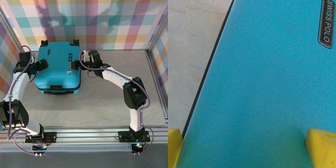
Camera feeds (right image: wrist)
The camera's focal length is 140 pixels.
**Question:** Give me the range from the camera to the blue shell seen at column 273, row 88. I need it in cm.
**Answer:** Close to 11.0 cm.

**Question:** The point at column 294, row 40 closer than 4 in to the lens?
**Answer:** no

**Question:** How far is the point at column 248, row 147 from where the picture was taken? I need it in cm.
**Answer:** Roughly 8.8 cm from the viewpoint.

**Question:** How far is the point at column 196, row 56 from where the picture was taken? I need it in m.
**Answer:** It's roughly 0.297 m from the lens.

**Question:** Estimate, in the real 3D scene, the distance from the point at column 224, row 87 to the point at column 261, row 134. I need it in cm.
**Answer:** Roughly 4.1 cm.

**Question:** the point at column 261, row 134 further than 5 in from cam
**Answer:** no

